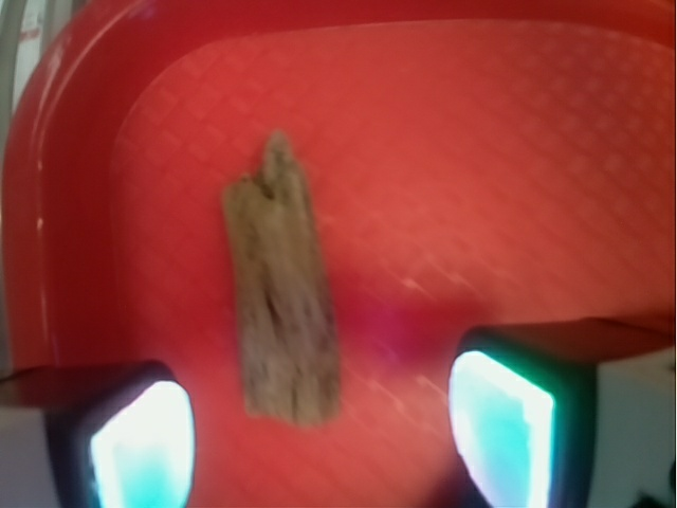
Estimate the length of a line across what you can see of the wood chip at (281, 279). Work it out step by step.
Physical size: about 1.9 cm
Endpoints: (235, 285), (326, 275)
Size in pixels = sqrt((326 - 235)^2 + (285 - 275)^2) = 92 px
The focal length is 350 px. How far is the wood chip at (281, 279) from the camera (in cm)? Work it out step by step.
Distance from the camera = focal length * physical size / size in pixels = 350 * 1.9 / 92 = 7.2 cm
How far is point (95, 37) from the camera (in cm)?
7.2
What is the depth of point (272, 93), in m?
0.087
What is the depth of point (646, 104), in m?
0.089
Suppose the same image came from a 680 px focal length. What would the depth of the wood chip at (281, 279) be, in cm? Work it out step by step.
Distance from the camera = focal length * physical size / size in pixels = 680 * 1.9 / 92 = 14.0 cm
